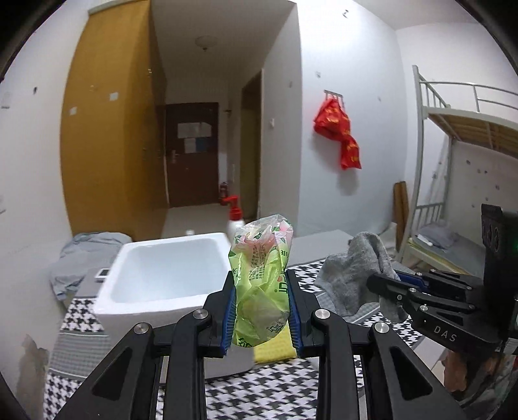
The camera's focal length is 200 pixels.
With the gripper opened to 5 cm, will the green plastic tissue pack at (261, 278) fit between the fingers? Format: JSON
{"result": true}
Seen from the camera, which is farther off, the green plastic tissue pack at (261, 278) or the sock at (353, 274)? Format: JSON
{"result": "sock"}
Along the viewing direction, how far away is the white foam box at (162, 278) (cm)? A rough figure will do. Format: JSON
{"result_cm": 31}
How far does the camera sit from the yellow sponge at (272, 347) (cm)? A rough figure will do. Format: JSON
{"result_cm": 27}
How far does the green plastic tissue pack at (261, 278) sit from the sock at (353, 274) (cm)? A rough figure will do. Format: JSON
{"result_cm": 12}
